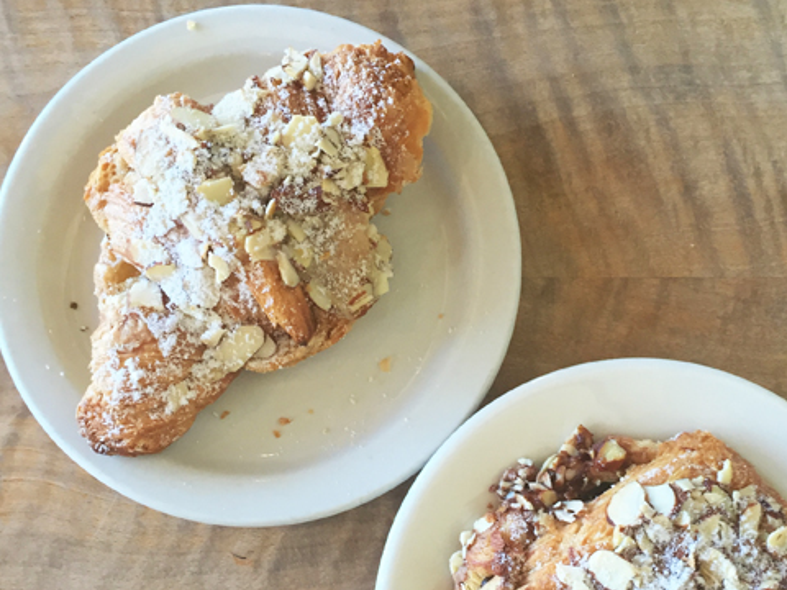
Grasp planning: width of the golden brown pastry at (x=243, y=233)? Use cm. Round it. ~9 centimeters
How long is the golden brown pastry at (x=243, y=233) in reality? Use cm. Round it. ~15 centimeters
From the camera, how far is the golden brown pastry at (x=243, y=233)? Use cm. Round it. ~34 centimeters
